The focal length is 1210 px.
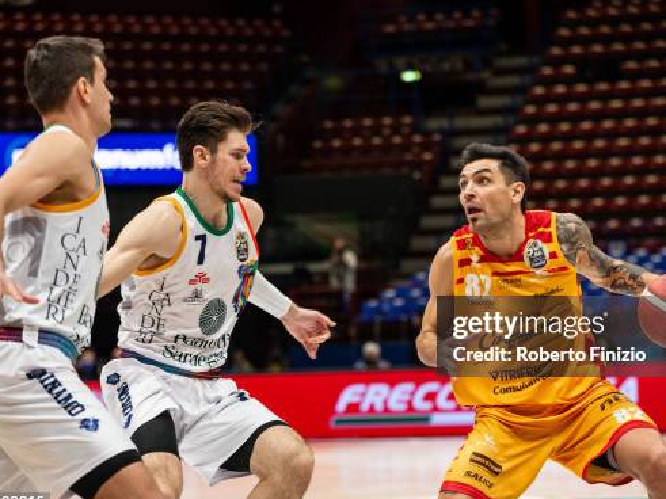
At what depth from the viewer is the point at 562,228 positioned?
5.16m

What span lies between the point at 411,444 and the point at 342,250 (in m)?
5.51

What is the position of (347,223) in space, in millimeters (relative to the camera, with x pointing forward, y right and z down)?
(18795, 233, -412)

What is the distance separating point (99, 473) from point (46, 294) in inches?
22.3

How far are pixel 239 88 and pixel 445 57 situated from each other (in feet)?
13.2

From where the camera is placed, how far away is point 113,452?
3.64 metres

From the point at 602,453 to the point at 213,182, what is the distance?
6.25 feet

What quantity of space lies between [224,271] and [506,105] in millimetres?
17635

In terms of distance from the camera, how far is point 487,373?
5.04m

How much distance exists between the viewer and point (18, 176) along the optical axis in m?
3.49

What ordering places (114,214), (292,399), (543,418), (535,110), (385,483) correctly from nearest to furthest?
(543,418) → (385,483) → (292,399) → (114,214) → (535,110)

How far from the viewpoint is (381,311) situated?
16992 mm

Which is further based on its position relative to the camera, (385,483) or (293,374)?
(293,374)

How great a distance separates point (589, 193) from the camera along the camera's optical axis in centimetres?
1880

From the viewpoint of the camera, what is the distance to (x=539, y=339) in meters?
5.02

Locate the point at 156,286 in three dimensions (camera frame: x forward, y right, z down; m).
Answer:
(4.86, -0.71, 0.15)

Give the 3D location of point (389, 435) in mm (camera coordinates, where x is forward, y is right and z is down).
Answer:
(13561, 640, 2096)

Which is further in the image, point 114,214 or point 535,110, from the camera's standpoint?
point 535,110

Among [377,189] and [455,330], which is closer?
[455,330]

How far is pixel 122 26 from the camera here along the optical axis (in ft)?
72.8

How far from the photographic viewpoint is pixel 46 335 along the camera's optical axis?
146 inches

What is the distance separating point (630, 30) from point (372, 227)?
6495 millimetres

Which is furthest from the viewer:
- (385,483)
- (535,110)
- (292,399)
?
(535,110)
